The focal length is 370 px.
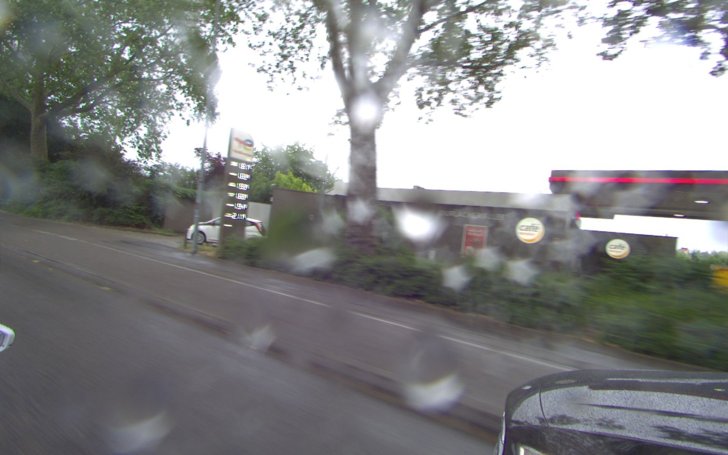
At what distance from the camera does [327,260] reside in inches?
390

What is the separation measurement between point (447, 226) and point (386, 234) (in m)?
10.4

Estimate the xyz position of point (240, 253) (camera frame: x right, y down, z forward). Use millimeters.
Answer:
(-3733, 470, 11203)

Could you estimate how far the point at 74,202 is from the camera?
19.0 metres

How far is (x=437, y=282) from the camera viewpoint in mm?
8222

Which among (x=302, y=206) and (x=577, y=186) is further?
(x=302, y=206)

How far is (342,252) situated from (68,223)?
1702cm

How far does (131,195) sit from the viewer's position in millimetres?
20286

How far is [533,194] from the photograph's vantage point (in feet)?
62.8

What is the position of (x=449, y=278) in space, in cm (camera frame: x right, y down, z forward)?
(186, 87, 827)

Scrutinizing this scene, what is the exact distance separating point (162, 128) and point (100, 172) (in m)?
9.16

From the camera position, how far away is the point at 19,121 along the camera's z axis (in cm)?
2425

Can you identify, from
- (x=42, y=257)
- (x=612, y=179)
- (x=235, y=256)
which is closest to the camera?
(x=42, y=257)

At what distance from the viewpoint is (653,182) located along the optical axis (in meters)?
16.6

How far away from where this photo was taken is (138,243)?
13.4m

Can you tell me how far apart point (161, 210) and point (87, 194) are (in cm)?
342

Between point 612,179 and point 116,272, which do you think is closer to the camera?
point 116,272

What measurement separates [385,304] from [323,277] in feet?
8.00

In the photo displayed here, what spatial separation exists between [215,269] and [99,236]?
8268 mm

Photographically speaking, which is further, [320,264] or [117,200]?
[117,200]

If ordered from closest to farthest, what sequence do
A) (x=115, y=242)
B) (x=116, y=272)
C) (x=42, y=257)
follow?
1. (x=116, y=272)
2. (x=42, y=257)
3. (x=115, y=242)

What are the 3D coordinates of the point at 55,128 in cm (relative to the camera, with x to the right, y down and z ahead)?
(-2130, -722, 2568)

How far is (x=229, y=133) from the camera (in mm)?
12979
